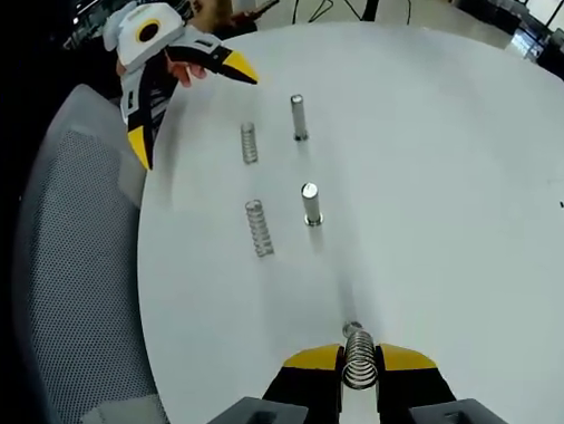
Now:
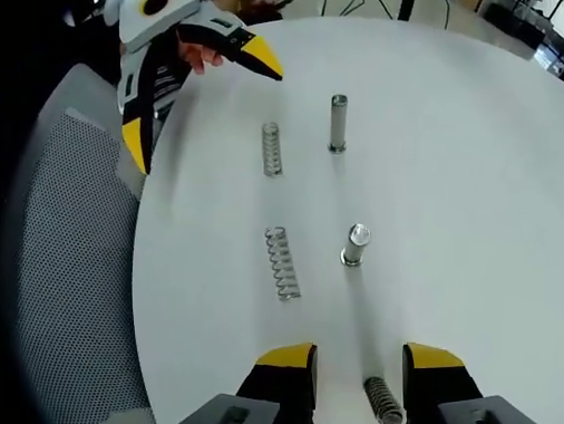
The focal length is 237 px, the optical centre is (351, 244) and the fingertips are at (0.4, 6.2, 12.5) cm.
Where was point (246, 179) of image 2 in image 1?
[230, 168]
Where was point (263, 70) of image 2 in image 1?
[241, 78]
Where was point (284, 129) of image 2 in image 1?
[259, 126]
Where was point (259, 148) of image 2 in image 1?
[238, 143]
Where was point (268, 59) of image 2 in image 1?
[244, 69]
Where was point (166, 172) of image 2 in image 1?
[164, 169]
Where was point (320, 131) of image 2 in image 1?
[288, 125]
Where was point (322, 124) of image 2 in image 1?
[290, 119]
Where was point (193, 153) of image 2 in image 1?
[185, 152]
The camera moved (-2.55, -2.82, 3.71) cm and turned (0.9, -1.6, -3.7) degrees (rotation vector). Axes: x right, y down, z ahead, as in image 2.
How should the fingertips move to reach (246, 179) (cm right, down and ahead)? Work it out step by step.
In image 1: (230, 168)
Lens distortion: too large to triangulate
Depth by eye: about 18.6 cm
Right of the camera: about -9.0 cm
Down from the camera: about -5.7 cm
Offset = (right, down, depth) - fingertips = (-9.0, -5.7, 18.6) - (0.4, 6.2, 12.5) = (-9.4, -11.9, 6.1) cm
Would the fingertips close on that exact spot? no
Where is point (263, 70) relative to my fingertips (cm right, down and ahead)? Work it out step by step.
In image 1: (241, 78)
Lens distortion: too large to triangulate
Depth by eye: about 14.2 cm
Right of the camera: about -7.0 cm
Down from the camera: about -13.9 cm
Offset = (right, down, depth) - fingertips = (-7.0, -13.9, 14.2) - (0.4, 6.2, 12.5) = (-7.4, -20.1, 1.7) cm
Would the fingertips close on that exact spot? no
